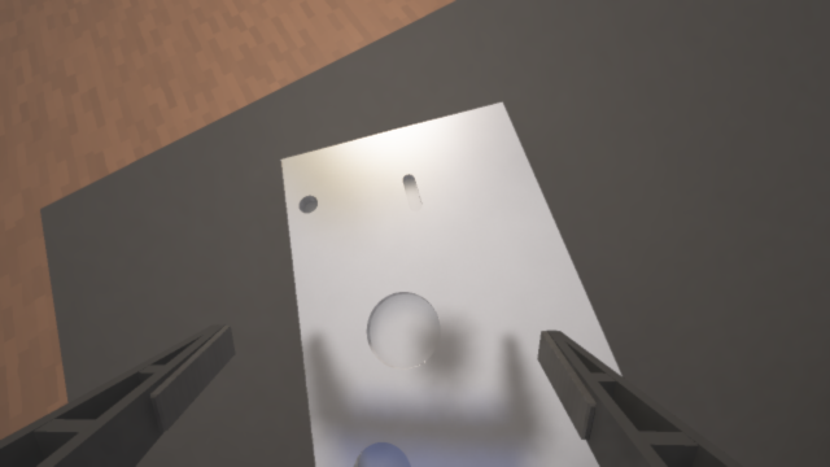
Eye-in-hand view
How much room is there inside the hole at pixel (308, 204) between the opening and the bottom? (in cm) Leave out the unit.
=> 0.6
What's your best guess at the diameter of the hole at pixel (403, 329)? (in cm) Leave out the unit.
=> 3.0
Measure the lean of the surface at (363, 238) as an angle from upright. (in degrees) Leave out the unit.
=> 90
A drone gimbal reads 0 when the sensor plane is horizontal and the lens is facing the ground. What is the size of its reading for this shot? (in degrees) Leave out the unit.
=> 20
